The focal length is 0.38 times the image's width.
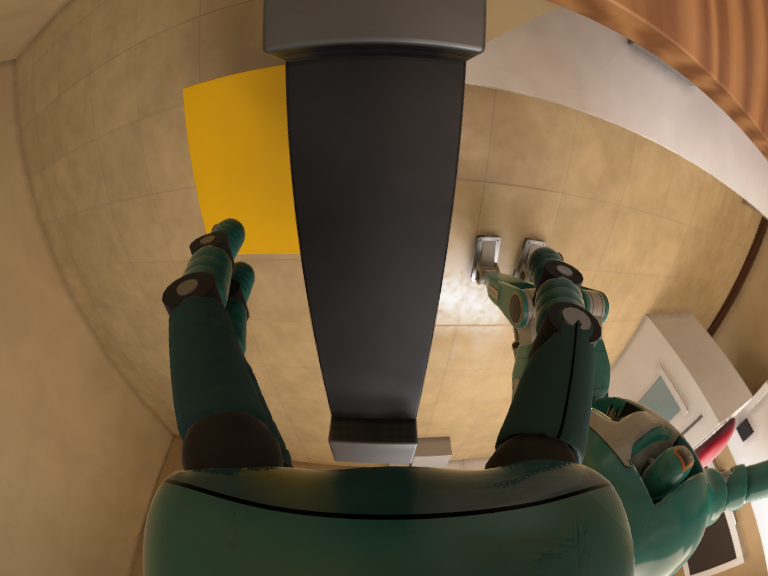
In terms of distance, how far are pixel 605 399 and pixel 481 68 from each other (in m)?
0.783

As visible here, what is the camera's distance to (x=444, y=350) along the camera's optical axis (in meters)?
1.392

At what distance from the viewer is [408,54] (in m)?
0.068

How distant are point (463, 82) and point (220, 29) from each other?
109.2 cm

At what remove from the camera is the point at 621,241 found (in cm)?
101.5

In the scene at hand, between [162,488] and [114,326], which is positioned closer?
[162,488]

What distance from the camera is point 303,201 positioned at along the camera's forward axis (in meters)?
0.101

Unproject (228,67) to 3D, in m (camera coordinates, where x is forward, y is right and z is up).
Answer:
(0.666, -0.514, 0.728)

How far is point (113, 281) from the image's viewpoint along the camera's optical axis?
1.162 meters

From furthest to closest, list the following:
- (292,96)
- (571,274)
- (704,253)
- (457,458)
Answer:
1. (457,458)
2. (704,253)
3. (571,274)
4. (292,96)

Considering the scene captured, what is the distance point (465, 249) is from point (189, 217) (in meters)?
1.118

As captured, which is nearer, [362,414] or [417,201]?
[417,201]

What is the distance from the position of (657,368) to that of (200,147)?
2159 millimetres

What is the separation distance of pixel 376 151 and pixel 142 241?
1489 mm

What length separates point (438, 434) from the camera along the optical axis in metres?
1.940

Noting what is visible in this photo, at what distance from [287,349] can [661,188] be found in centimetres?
200.9

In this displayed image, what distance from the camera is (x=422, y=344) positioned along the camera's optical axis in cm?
14.3

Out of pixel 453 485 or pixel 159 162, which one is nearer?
pixel 453 485

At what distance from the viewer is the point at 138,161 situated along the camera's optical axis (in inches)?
32.08

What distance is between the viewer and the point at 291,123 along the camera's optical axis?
0.084m

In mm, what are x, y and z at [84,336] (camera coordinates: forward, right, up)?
(1348, -2292, -371)

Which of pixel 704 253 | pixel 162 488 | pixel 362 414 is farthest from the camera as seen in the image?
pixel 704 253

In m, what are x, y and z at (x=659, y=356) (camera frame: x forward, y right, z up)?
(1.119, 1.610, -0.400)
